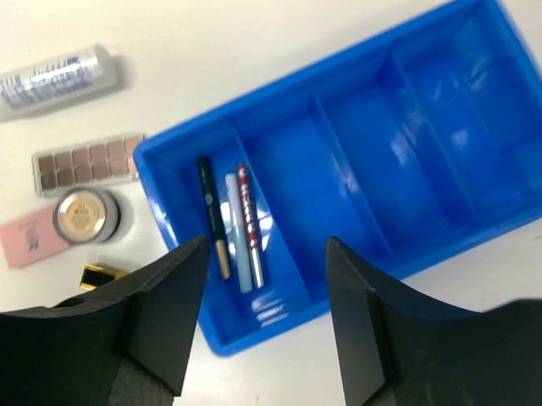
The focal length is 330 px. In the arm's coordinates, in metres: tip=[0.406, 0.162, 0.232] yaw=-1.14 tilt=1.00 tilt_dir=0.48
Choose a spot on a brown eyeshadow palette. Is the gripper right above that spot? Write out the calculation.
Brown eyeshadow palette: at (102, 161)
Spot straight below the gripper: (289, 244)
Error right in the picture ≈ -0.212 m
Error up in the picture ≈ 0.092 m
Picture right, in the arm's axes = (cos(yaw), sin(yaw)) = (cos(-1.14), sin(-1.14)) = (0.418, -0.909)
Picture up, in the arm's axes = (-sin(yaw), cos(yaw)) = (0.909, 0.418)
Move = error right × picture right + error up × picture up = -0.212 × (0.418, -0.909) + 0.092 × (0.909, 0.418) = (-0.005, 0.231) m
Target = tip + move = (0.406, 0.162) + (-0.005, 0.231) = (0.401, 0.393) m
Distance to move = √((-0.005)² + 0.231²) = 0.231 m
Lined up (within 0.02 m)? 0.231 ≥ 0.02, so no
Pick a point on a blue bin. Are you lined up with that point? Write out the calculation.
Blue bin: at (398, 147)
Spot straight below the gripper: (289, 244)
Error right in the picture ≈ 0.117 m
Error up in the picture ≈ 0.103 m
Picture right, in the arm's axes = (cos(yaw), sin(yaw)) = (cos(-1.14), sin(-1.14)) = (0.418, -0.909)
Picture up, in the arm's axes = (-sin(yaw), cos(yaw)) = (0.909, 0.418)
Move = error right × picture right + error up × picture up = 0.117 × (0.418, -0.909) + 0.103 × (0.909, 0.418) = (0.143, -0.063) m
Target = tip + move = (0.406, 0.162) + (0.143, -0.063) = (0.549, 0.099) m
Distance to move = √(0.143² + (-0.063)²) = 0.156 m
Lined up (within 0.02 m)? 0.156 ≥ 0.02, so no
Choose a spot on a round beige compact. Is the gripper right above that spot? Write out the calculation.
Round beige compact: at (87, 213)
Spot straight below the gripper: (289, 244)
Error right in the picture ≈ -0.213 m
Error up in the picture ≈ 0.031 m
Picture right, in the arm's axes = (cos(yaw), sin(yaw)) = (cos(-1.14), sin(-1.14)) = (0.418, -0.909)
Picture up, in the arm's axes = (-sin(yaw), cos(yaw)) = (0.909, 0.418)
Move = error right × picture right + error up × picture up = -0.213 × (0.418, -0.909) + 0.031 × (0.909, 0.418) = (-0.061, 0.207) m
Target = tip + move = (0.406, 0.162) + (-0.061, 0.207) = (0.345, 0.369) m
Distance to move = √((-0.061)² + 0.207²) = 0.216 m
Lined up (within 0.02 m)? 0.216 ≥ 0.02, so no
